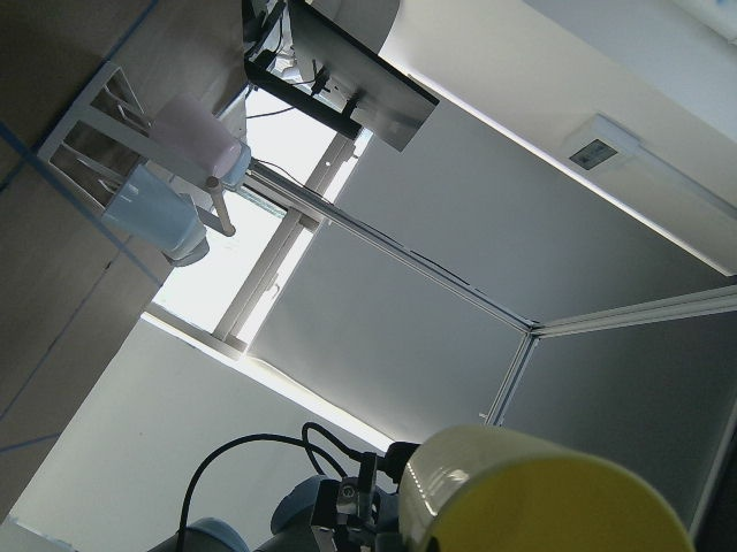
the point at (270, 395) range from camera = 2396 mm
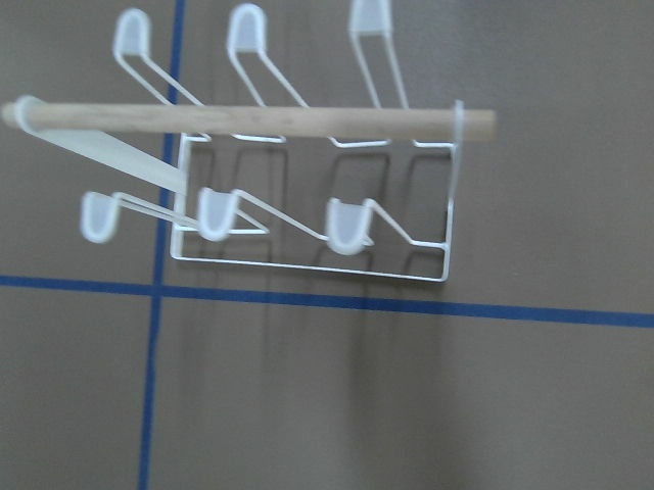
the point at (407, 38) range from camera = 413 mm
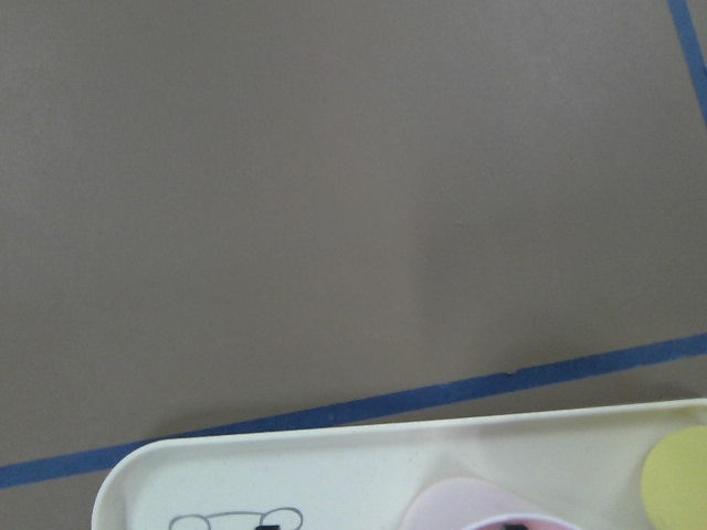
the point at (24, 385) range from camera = 240 mm
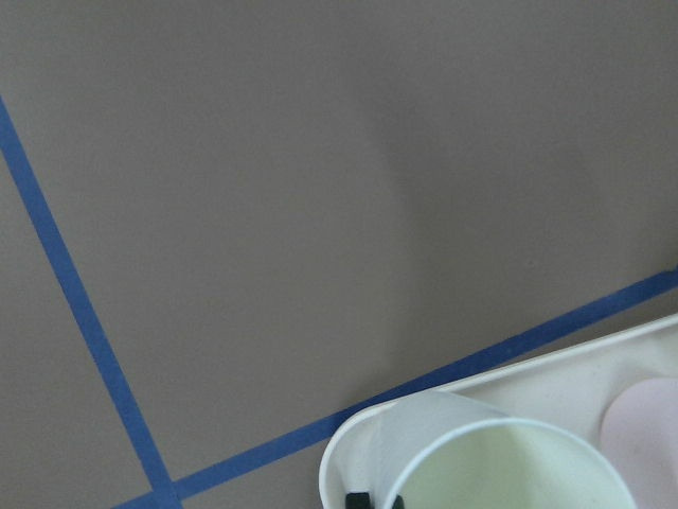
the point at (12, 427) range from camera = 232 mm
